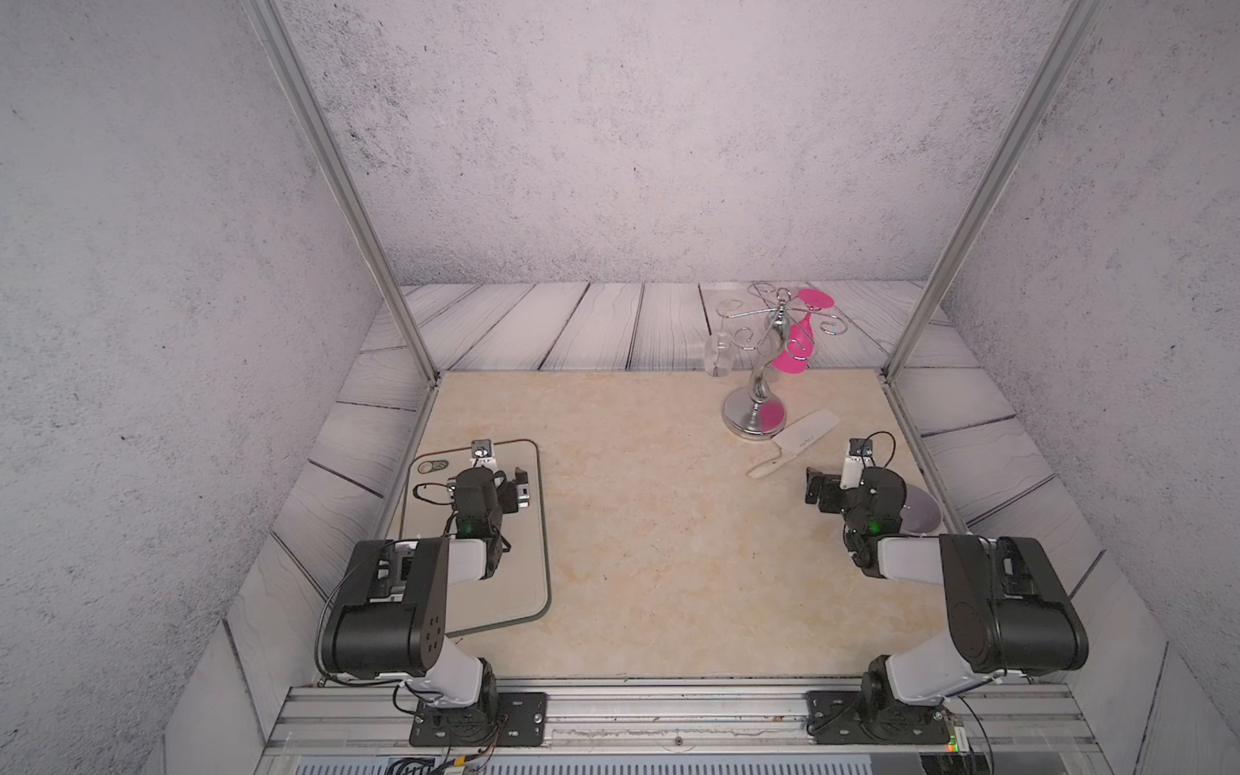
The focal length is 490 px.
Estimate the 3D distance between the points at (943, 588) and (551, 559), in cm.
63.9
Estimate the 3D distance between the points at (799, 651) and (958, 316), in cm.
75.7
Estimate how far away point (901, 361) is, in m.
1.215
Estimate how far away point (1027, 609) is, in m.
0.465
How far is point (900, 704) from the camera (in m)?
0.638
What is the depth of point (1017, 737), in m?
0.727
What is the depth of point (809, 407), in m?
1.168
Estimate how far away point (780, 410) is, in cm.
115.1
